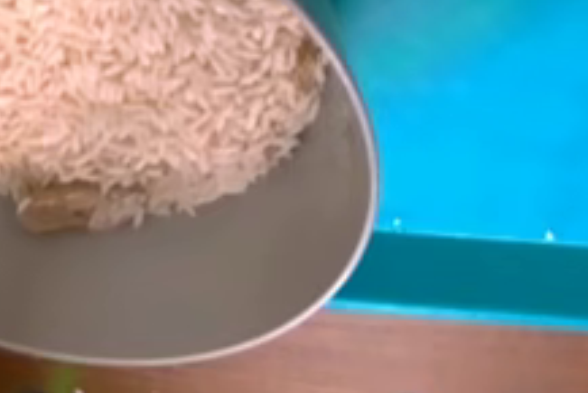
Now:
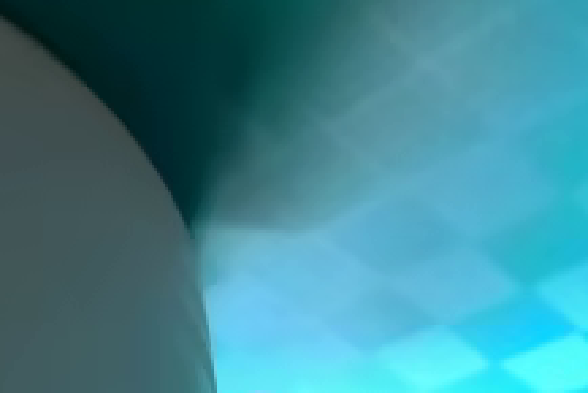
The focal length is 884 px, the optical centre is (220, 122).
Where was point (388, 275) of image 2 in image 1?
[433, 50]
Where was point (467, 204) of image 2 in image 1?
out of view
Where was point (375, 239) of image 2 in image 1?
[424, 23]
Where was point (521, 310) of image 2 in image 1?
[517, 75]
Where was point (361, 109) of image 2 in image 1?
out of view
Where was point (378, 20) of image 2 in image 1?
out of view
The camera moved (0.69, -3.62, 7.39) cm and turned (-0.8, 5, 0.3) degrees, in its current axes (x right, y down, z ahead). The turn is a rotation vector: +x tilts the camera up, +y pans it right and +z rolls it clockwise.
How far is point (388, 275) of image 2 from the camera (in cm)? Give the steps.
Same point in image 1: (433, 50)
Lens distortion: small
Corrected for the turn = (433, 50) rotated by (0.8, -5, -0.3) degrees = (353, 38)
Disparity in y = 38 - 275 = -237 px
Pixels from centre = 38 - 122 = -84 px
Depth = (focal length * move down - pixels from centre * move ahead) / disparity = (884 * (-3.62) - (-84) * 7.39) / (-237) = (-3200.08 - (-620.76)) / (-237) = -2579.32 / (-237) = 10.9 cm
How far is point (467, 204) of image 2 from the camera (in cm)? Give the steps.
Same point in image 1: out of view, so can't triangulate
Estimated depth ≈ 9.8 cm
